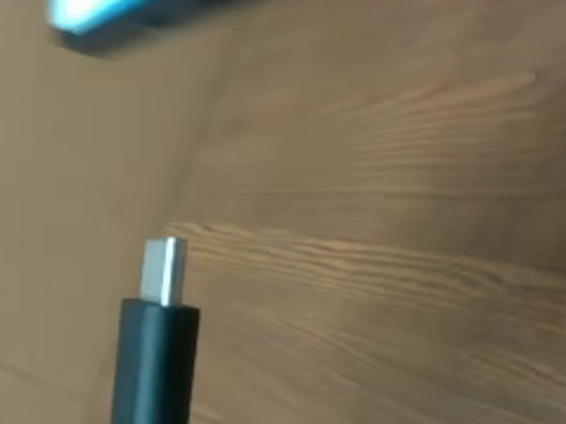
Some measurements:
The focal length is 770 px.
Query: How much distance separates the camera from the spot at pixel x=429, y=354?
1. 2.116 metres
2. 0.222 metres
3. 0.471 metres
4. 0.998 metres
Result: 3. 0.471 metres
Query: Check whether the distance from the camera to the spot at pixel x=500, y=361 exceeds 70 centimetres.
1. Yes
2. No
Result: 2. No
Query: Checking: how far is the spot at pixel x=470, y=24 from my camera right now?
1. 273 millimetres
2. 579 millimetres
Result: 2. 579 millimetres
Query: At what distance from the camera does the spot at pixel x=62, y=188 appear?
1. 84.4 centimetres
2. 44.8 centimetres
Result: 1. 84.4 centimetres
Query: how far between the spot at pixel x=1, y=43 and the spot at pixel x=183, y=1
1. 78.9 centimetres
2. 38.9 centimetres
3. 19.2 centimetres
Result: 1. 78.9 centimetres
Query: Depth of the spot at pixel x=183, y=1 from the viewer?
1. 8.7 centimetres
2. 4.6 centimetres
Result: 1. 8.7 centimetres
